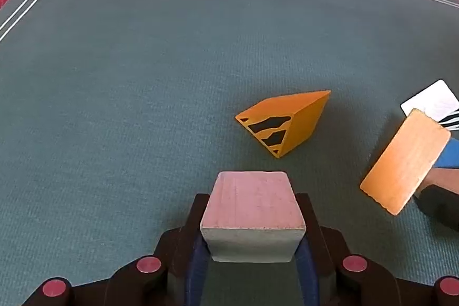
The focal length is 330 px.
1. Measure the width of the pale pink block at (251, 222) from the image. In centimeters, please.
Looks like 3.2 centimeters.
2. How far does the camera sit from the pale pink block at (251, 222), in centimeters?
It's about 9.8 centimeters away.
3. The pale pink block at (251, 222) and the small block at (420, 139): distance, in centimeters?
They're about 12.5 centimeters apart.
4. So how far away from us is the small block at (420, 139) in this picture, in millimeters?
Approximately 172 millimeters.
